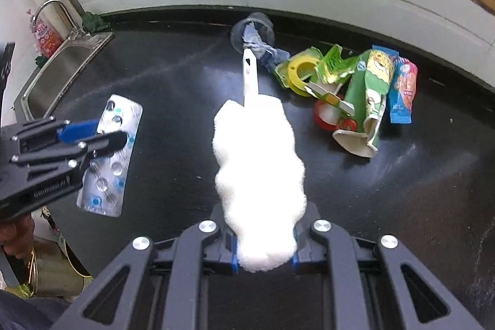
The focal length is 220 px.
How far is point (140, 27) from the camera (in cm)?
47.9
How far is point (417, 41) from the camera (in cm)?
27.0
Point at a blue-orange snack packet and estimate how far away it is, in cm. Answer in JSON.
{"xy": [403, 91], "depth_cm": 23.8}
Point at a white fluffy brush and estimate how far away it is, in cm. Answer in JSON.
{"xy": [258, 176], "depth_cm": 8.3}
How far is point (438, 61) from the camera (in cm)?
26.3
